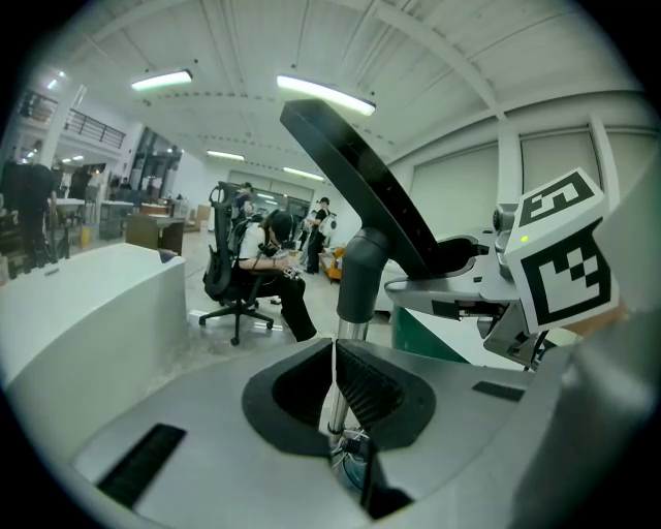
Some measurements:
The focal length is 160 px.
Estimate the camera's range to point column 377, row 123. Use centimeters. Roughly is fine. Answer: Approx. 195 centimetres.
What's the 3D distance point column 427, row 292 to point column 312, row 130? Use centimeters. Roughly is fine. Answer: Approx. 16 centimetres.
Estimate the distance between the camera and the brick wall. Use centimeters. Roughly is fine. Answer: Not found.
